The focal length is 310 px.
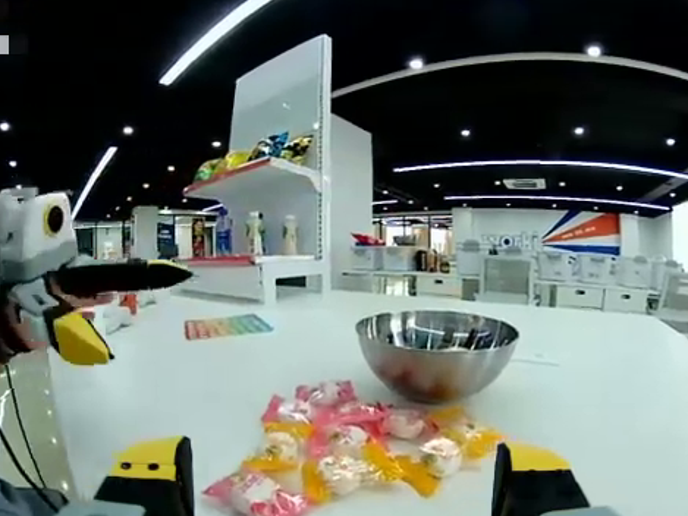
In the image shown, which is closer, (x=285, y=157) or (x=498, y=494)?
(x=498, y=494)

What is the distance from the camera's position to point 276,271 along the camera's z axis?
1101mm

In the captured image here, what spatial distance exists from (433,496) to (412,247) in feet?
8.671

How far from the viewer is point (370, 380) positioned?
16.11 inches

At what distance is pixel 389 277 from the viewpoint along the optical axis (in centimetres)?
288.0

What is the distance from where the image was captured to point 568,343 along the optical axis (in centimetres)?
50.6

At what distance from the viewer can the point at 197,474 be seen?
0.190 metres

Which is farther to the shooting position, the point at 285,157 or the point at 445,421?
the point at 285,157

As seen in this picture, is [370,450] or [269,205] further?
[269,205]

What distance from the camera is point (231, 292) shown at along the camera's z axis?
1167 mm

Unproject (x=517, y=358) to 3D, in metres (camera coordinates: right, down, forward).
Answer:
(0.307, 0.168, 0.462)

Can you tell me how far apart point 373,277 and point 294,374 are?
8.482 ft

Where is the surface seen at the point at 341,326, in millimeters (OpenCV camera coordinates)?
(-7, 164, 733)

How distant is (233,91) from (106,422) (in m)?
3.619

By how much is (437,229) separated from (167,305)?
17.757 feet

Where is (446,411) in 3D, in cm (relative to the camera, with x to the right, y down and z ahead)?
(11.1, 16.1, 28.8)

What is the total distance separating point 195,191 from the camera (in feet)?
4.690

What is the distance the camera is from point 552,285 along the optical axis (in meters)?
1.953

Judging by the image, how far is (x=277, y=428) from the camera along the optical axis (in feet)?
0.832

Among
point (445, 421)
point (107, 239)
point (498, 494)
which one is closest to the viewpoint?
point (498, 494)

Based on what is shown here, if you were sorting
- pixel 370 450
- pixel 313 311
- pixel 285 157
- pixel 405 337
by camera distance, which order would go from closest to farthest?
pixel 370 450, pixel 405 337, pixel 313 311, pixel 285 157

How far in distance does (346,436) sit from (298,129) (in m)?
1.409

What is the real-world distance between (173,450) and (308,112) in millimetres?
1499
